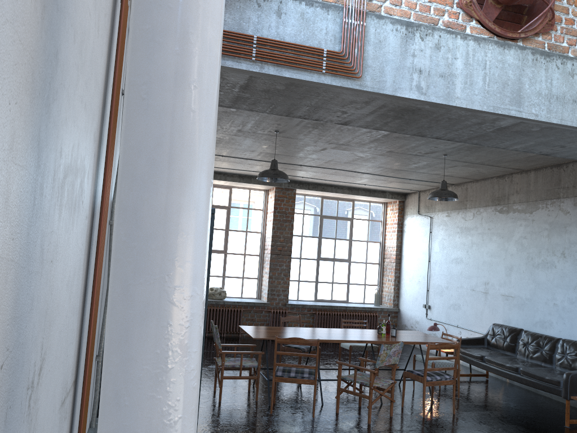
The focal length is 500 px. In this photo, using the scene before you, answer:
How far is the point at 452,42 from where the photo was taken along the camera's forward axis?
4373 millimetres

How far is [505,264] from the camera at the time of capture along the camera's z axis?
9506mm

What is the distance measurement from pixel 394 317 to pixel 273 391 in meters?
7.48

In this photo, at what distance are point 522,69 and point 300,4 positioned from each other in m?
2.16

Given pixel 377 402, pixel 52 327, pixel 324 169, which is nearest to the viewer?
pixel 52 327

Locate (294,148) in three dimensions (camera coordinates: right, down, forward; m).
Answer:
(0.11, -1.19, 8.76)

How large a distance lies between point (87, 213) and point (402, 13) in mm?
3667

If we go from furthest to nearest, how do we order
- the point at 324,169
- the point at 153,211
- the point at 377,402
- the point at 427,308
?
the point at 427,308 > the point at 324,169 > the point at 377,402 > the point at 153,211

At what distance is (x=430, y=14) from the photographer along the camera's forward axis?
445 cm

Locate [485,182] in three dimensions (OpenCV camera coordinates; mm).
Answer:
(4064, -701, 10282)

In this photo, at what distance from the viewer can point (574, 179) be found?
8.15 metres

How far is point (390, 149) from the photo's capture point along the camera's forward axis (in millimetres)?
8325

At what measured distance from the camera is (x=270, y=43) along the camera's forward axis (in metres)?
3.88

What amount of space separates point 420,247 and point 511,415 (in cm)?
582

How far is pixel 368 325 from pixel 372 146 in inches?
241

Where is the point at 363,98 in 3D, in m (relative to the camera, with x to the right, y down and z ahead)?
(0.65, -1.02, 4.32)

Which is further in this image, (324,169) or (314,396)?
(324,169)

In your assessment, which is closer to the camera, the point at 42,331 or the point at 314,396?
the point at 42,331

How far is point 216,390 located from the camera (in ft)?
23.8

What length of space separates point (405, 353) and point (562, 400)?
3789 millimetres

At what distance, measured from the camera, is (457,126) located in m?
4.96

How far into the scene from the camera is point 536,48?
4.75 m
